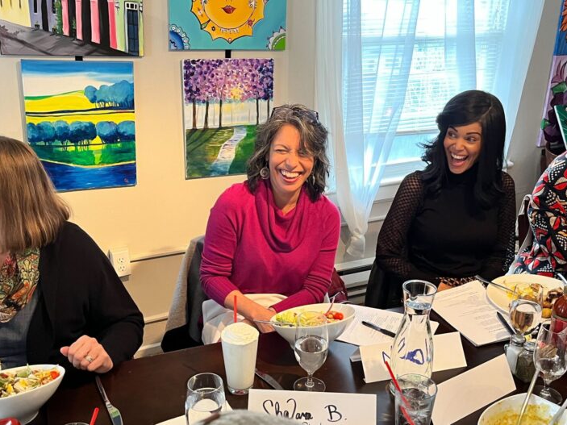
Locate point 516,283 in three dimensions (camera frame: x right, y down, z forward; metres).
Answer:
(0.70, 0.21, 1.74)

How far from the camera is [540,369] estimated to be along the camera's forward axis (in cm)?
122

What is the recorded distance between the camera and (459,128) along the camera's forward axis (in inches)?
85.0

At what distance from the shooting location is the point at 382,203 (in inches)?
124

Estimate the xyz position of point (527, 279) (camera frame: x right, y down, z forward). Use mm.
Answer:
(750, 206, 1776)

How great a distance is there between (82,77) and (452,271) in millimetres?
1597

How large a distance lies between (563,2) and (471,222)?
180 centimetres

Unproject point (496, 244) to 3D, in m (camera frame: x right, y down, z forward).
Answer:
(0.83, 0.13, 2.26)

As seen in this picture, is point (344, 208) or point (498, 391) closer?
point (498, 391)

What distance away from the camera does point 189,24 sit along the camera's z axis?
2.39m

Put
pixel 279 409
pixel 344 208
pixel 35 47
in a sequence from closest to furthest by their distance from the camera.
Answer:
1. pixel 279 409
2. pixel 35 47
3. pixel 344 208

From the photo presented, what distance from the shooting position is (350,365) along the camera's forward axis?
4.43 ft

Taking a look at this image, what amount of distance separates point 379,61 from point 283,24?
0.55 metres

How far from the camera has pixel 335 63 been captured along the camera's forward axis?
105 inches

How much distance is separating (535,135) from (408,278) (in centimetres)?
181

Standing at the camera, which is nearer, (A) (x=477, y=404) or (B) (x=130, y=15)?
(A) (x=477, y=404)

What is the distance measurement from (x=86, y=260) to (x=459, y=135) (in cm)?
138

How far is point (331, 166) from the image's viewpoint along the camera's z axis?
2.84 meters

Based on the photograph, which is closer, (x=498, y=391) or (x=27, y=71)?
(x=498, y=391)

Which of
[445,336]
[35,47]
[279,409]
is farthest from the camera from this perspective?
[35,47]

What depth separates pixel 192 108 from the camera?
98.5 inches

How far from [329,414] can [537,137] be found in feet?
9.36

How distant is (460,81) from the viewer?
10.0ft
